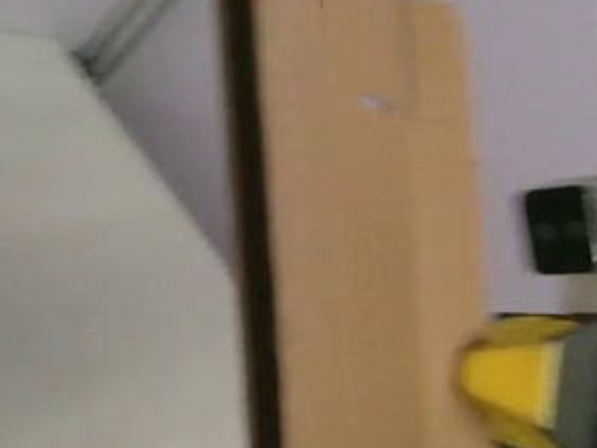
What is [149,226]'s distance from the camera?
75.3 cm

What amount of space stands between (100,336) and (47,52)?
1.122 ft

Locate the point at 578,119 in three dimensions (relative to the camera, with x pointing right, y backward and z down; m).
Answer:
(0.234, -0.710, -0.086)

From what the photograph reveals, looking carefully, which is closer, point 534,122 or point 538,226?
point 538,226

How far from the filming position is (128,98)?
0.875 m

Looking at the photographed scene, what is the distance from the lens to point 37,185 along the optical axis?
65.9 cm

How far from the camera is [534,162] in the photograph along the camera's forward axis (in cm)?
72.6

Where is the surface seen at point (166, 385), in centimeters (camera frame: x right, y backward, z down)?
(-10.0, -62.3, 12.3)

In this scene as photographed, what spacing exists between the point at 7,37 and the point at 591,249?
59.3 centimetres

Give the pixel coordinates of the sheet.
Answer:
[345, 211]

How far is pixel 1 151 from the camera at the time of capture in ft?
2.127

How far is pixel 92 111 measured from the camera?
0.808 m

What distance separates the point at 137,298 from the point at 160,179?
193 mm

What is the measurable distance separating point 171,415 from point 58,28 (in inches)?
16.25

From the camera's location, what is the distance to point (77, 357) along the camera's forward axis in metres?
0.565

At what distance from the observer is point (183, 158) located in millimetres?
861

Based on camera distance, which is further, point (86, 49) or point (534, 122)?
point (86, 49)
